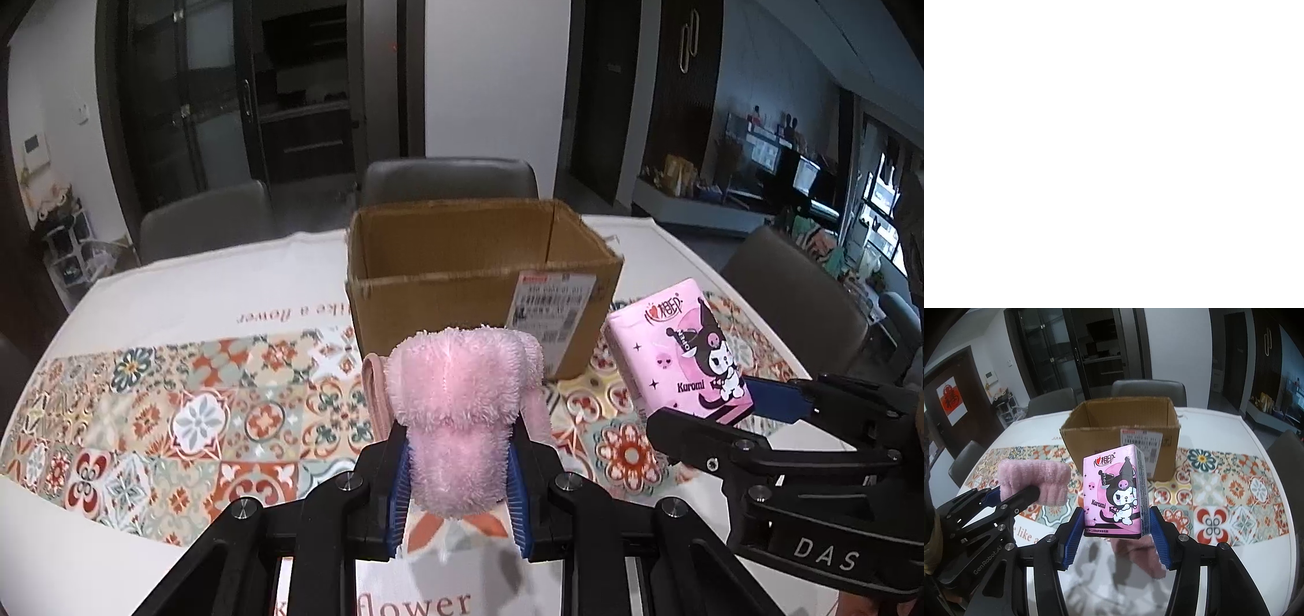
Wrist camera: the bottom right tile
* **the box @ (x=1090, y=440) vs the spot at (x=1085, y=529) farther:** The box @ (x=1090, y=440).
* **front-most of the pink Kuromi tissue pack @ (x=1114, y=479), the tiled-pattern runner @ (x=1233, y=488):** The pink Kuromi tissue pack.
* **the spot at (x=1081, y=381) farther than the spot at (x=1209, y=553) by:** 132 cm.
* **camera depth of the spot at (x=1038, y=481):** 14 cm.
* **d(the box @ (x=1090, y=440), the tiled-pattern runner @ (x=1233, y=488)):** 36 cm.
